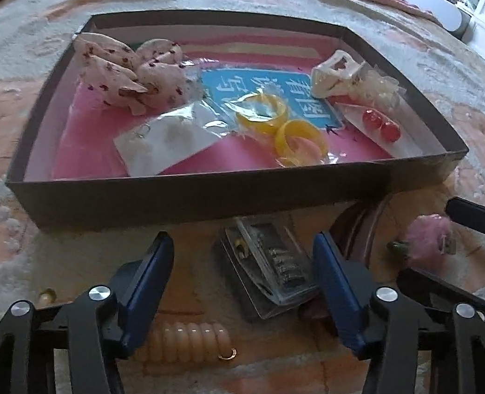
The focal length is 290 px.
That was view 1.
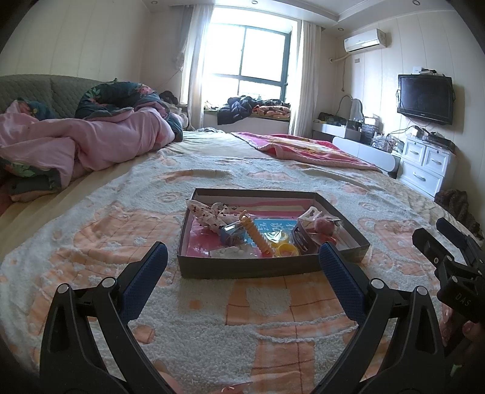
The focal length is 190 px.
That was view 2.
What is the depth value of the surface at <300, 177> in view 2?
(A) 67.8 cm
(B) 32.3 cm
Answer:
A
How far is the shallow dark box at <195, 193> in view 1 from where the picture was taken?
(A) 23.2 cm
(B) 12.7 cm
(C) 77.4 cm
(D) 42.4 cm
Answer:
B
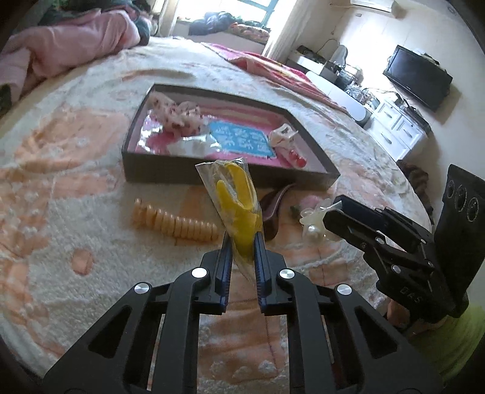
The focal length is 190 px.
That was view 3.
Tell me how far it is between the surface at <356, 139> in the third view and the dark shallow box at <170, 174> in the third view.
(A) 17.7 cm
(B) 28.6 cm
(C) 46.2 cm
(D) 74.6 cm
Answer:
D
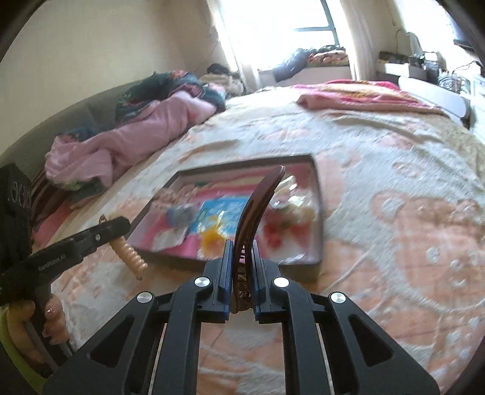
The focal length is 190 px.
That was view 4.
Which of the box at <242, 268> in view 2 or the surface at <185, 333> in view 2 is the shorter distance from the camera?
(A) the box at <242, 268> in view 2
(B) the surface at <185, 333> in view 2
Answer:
B
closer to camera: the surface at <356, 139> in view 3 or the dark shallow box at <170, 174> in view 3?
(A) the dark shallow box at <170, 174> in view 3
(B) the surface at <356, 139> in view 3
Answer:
A
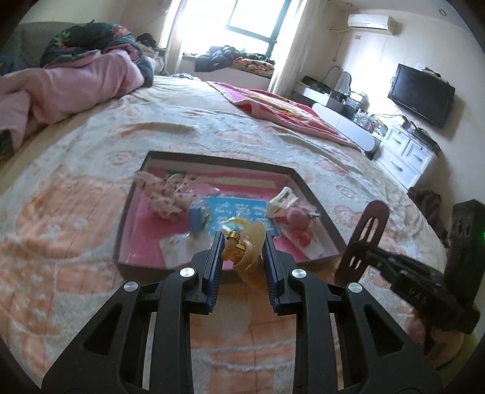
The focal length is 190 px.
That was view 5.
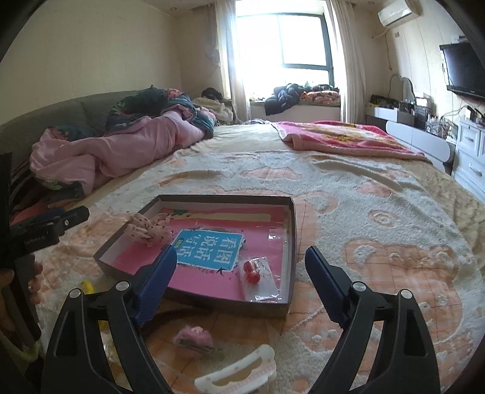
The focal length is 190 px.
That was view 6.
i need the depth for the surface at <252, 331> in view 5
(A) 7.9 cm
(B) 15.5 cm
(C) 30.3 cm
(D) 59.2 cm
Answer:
B
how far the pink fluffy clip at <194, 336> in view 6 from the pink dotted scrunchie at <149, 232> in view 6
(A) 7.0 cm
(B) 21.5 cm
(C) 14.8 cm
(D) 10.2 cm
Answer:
B
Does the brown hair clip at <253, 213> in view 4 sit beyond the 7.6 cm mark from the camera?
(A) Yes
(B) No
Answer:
A
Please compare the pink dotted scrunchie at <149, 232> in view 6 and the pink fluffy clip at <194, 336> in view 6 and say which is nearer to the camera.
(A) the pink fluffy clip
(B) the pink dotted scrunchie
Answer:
A
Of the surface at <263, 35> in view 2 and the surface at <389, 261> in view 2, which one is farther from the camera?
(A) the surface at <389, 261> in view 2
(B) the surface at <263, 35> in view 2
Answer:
B
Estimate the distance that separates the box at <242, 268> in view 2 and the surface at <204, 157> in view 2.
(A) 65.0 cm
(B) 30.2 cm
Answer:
A
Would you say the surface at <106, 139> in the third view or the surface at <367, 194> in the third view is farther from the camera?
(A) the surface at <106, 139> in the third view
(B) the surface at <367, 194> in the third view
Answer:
B
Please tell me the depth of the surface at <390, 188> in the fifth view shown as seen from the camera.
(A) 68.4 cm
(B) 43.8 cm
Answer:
A
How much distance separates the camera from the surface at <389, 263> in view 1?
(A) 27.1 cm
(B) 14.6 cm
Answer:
B
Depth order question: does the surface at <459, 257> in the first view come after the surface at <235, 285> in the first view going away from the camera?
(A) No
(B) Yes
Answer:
B
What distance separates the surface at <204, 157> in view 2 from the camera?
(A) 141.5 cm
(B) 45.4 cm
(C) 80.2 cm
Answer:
C
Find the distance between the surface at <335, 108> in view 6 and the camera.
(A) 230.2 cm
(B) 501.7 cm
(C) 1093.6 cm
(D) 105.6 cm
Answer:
A
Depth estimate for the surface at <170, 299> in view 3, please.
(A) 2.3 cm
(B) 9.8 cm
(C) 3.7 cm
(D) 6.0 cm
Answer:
D
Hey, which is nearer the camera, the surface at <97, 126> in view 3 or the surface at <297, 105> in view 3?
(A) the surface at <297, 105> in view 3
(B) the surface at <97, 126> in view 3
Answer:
B
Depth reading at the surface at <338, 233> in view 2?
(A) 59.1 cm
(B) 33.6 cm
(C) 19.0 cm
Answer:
B
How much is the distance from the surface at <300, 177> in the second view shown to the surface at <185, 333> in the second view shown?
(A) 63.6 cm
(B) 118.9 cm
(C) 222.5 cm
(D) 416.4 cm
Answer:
A
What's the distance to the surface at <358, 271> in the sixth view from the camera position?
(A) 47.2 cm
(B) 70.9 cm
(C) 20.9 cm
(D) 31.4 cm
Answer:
C
